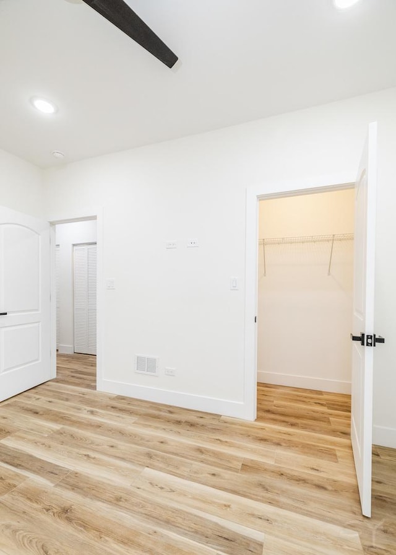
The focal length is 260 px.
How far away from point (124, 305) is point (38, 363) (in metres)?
1.41

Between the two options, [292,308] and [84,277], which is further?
[84,277]

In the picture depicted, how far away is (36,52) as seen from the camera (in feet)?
5.67

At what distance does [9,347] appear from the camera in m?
2.91

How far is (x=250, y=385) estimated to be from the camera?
2422 millimetres

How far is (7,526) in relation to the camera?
1.36 metres

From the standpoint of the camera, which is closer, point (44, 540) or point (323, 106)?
point (44, 540)

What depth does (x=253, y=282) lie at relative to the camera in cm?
243

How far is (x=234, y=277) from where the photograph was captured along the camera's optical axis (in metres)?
2.49

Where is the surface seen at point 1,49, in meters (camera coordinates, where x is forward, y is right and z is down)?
(1.70, -1.28, -1.49)

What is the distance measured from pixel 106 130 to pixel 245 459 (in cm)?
314

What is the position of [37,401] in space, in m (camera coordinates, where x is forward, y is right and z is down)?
(2.82, -1.74, 1.34)

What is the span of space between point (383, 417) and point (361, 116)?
2.41 m

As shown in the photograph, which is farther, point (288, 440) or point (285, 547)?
point (288, 440)

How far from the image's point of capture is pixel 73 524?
4.49 feet

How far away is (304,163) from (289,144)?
22 centimetres

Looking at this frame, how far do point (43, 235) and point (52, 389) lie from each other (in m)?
1.90

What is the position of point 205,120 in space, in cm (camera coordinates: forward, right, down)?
(244, 7, -147)

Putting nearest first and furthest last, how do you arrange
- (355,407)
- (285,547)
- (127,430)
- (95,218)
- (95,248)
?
(285,547) → (355,407) → (127,430) → (95,218) → (95,248)

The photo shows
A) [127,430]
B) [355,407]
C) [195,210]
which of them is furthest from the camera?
[195,210]

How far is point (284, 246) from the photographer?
338cm

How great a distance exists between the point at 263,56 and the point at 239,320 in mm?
2030

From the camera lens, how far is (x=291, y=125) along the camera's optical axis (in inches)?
90.7
